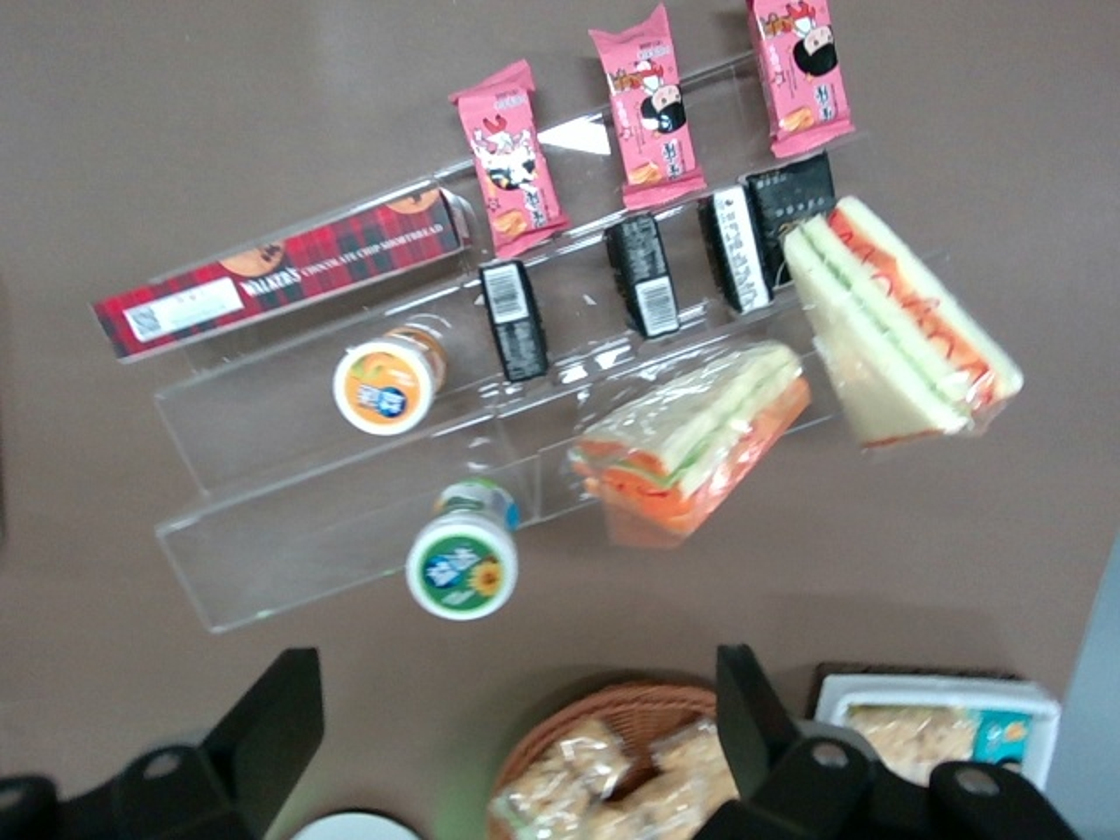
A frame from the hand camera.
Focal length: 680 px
To push the sandwich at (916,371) off the nearer of the photo's left and right edges, which side of it do I poke, right or left? Left
To get the sandwich more centred, should the arm rotate the camera a bit left? No
Suppose the photo fades out column by column, beginning on the right. Is the red cookie box at (378,240) gone before the middle of the picture? No
